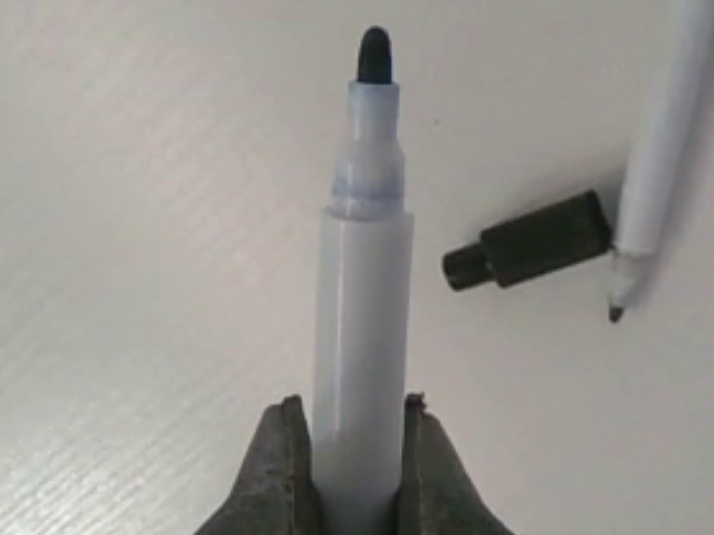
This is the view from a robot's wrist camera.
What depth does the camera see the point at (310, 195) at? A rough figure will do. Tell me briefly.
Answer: Close to 250 millimetres.
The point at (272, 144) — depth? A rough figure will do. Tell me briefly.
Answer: Approximately 251 millimetres.
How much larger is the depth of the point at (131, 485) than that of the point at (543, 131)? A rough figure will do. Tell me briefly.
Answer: The point at (131, 485) sits 59 millimetres further back.
